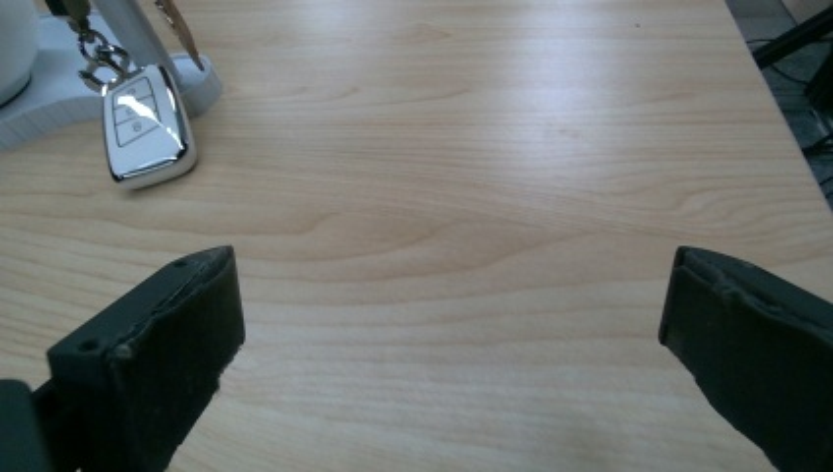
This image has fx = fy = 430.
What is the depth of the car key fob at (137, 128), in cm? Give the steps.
Real span ≈ 4.0 cm
Edge pixels: (105, 139), (185, 114)
Span in the image = √((185 - 105)² + (139 - 114)²) = 84 px
Distance from the camera = focal length × real span / span in the image = 430 × 4.0 / 84 = 20.5 cm
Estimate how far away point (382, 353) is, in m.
0.148
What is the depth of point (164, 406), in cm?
6.4
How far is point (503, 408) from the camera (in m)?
0.132
